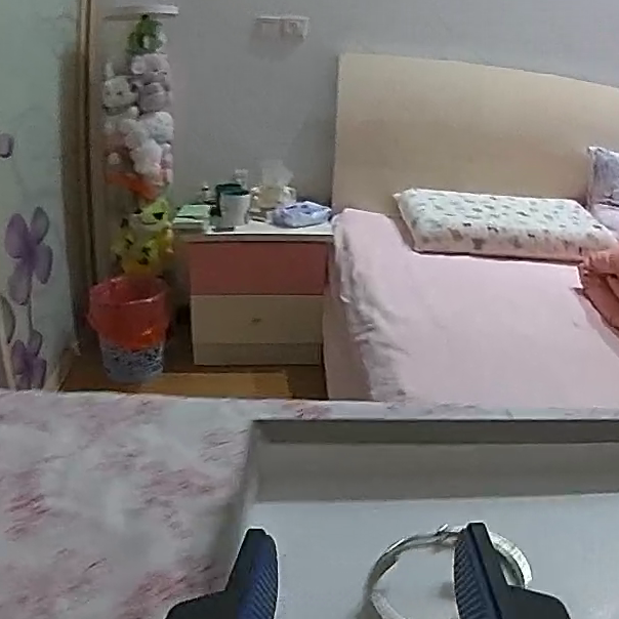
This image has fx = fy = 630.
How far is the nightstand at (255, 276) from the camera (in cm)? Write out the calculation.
Real size ≈ 47.1 cm
Endpoints: (255, 221), (257, 364)
Size in pixels = sqrt((257 - 255)^2 + (364 - 221)^2) = 143 px
Depth = focal length * real size / size in pixels = 630 * 47.1 / 143 = 207.5 cm
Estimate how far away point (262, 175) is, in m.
2.135
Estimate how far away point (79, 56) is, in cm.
177.4
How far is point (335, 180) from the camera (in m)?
2.110
